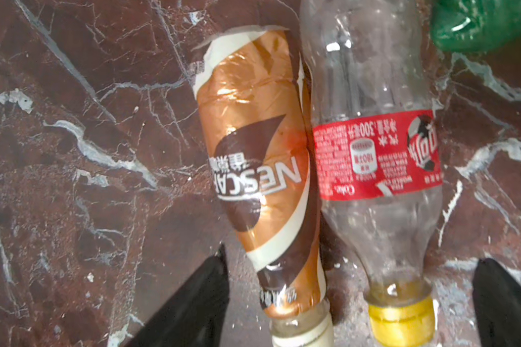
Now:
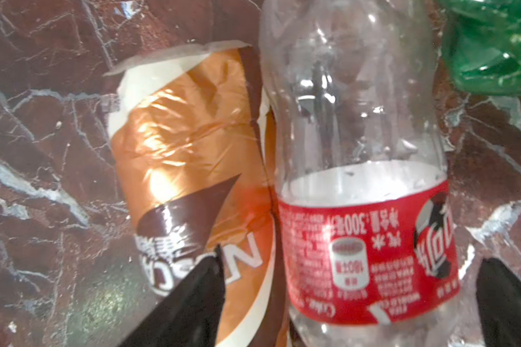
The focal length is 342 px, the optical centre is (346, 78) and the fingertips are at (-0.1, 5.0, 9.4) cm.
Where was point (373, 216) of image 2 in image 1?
[379, 124]
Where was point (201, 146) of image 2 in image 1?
[260, 91]
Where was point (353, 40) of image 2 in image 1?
[365, 13]
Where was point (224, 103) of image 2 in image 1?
[275, 65]
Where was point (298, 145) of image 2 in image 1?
[327, 86]
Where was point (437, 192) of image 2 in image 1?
[424, 114]
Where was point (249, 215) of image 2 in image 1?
[292, 146]
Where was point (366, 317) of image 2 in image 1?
[375, 192]
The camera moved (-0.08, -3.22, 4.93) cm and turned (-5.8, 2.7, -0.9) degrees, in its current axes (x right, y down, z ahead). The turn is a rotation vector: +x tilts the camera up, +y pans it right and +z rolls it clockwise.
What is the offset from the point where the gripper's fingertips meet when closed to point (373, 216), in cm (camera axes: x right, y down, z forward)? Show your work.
Same point in image 1: (379, 124)
Lens distortion: small
Corrected for the turn = (379, 124) rotated by (5.8, -2.7, 0.9) degrees = (362, 89)
Disparity in y = 89 - 216 = -127 px
Pixels from centre = 89 - 78 = 11 px
Depth = (focal length * move down - pixels from centre * move ahead) / disparity = (342 * (-3.22) - 11 * 4.93) / (-127) = (-1101.24 - 54.23) / (-127) = -1155.47 / (-127) = 9.1 cm
Right of the camera ~ 0.7 cm
Down from the camera ~ 3.4 cm
From the fingertips = (right, down, depth) - fingertips = (0.7, 3.4, 9.1) - (-0.1, 5.0, 9.4) = (0.8, -1.6, -0.3) cm
Between the fingers? maybe
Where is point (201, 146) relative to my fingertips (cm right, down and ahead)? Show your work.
Same point in image 1: (260, 91)
Lens distortion: small
Corrected for the turn = (260, 91) rotated by (5.8, -2.7, 0.9) degrees = (243, 55)
Disparity in y = 55 - 146 = -91 px
Pixels from centre = 55 - 78 = -23 px
Depth = (focal length * move down - pixels from centre * move ahead) / disparity = (342 * (-3.22) - (-23) * 4.93) / (-91) = (-1101.24 - (-113.39)) / (-91) = -987.85 / (-91) = 10.9 cm
Right of the camera ~ -4.5 cm
Down from the camera ~ 2.0 cm
From the fingertips = (right, down, depth) - fingertips = (-4.5, 2.0, 10.9) - (-0.1, 5.0, 9.4) = (-4.4, -3.0, 1.5) cm
Between the fingers? no
